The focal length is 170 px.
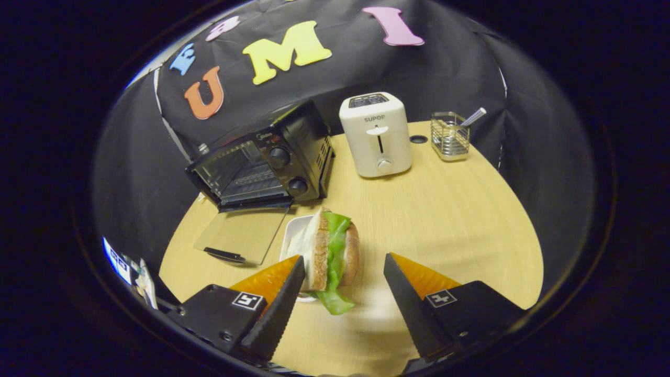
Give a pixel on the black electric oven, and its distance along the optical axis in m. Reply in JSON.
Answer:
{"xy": [264, 157], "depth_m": 0.252}

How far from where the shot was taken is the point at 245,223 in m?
0.35

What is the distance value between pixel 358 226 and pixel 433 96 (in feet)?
1.94

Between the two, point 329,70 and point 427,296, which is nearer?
point 427,296

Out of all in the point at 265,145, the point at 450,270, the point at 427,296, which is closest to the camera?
the point at 427,296

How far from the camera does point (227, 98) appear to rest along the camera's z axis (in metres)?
0.52

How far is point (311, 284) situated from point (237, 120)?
802mm

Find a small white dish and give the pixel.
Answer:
[293,241]

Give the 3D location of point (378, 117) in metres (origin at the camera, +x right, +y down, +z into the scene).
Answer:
(0.063, -0.131, 0.227)

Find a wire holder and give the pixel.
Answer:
(449, 137)

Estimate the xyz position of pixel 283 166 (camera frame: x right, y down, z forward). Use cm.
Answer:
(-8.8, -4.8, 26.1)

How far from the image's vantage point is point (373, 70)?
0.41m

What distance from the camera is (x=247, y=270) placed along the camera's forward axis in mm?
244

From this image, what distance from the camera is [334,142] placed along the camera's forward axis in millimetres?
516

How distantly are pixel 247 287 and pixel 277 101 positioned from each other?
2.269ft

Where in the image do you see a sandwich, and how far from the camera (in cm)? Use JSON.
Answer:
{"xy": [332, 251], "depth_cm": 13.2}

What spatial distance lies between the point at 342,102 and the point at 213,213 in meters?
0.63

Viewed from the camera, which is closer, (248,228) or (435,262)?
(435,262)

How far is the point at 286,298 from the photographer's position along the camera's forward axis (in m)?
0.08

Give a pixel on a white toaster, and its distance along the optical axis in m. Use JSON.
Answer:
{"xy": [376, 133], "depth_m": 0.237}

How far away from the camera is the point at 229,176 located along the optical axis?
425mm

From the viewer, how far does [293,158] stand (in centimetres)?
25.3
